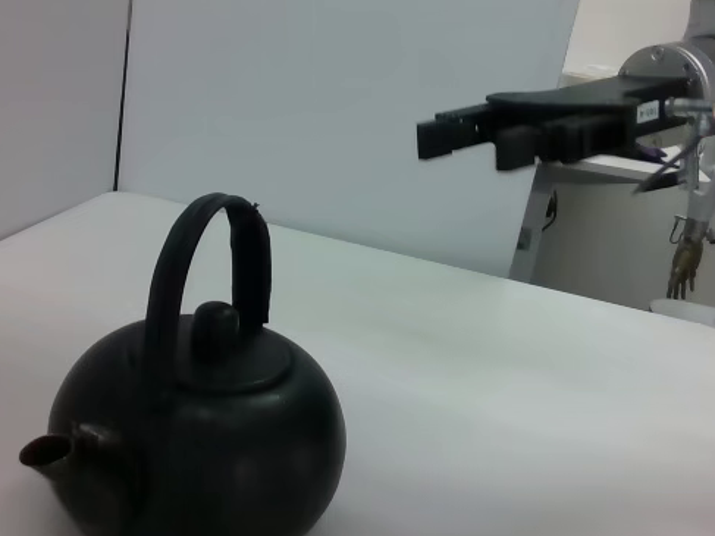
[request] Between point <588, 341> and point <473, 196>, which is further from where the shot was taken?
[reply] point <473, 196>
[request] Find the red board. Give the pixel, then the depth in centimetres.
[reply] Red board not visible.
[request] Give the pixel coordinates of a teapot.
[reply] <200, 451>
